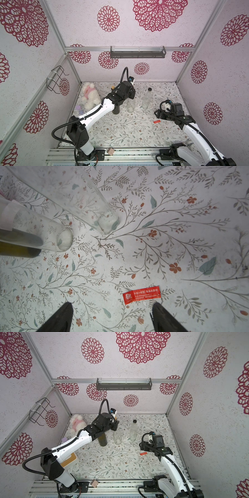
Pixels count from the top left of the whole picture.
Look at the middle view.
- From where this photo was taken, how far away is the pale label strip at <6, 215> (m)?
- 0.174 m, roughly.
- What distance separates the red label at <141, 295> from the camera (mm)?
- 212 mm from the camera.
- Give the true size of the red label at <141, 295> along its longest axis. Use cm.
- It's 7.3 cm long.
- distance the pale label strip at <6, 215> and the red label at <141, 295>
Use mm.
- Around 284 mm, point to point.
